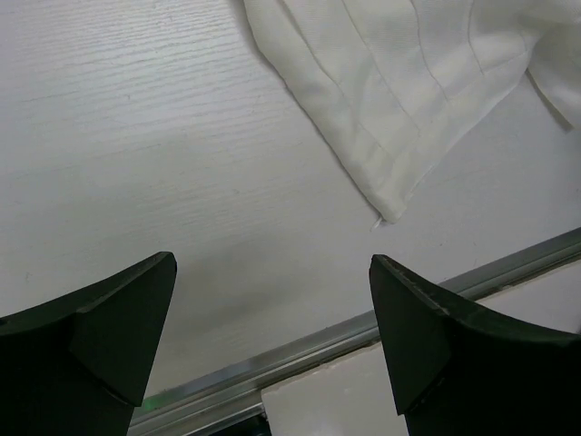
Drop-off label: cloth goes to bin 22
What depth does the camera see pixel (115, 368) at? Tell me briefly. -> 9.9 centimetres, roughly.
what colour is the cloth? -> White
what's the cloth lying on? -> On a pale flat surface
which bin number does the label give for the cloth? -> The label says bin 22.
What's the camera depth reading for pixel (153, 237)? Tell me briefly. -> 24.1 centimetres or so.
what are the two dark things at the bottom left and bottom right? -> The gripper's fingers
